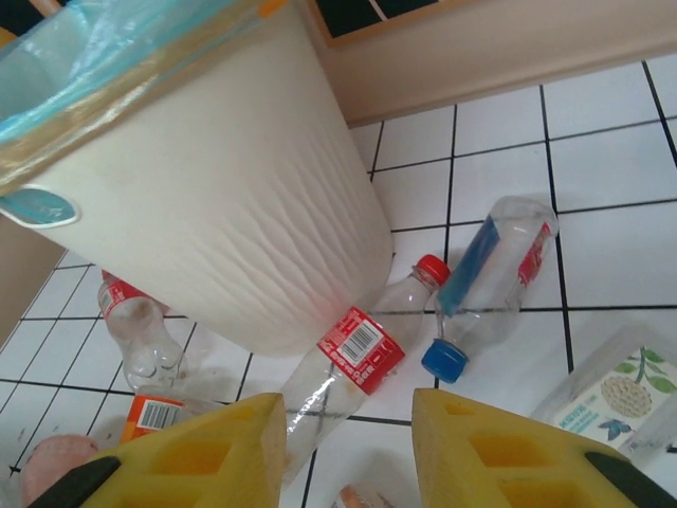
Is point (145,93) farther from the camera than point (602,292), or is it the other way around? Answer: point (602,292)
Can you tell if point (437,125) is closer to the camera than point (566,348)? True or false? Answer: False.
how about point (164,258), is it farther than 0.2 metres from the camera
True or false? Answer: True.
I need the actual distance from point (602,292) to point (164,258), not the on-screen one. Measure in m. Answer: 0.329
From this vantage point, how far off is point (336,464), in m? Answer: 0.341
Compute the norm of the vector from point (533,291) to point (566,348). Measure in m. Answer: 0.056
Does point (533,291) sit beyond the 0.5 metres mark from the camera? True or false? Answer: False.
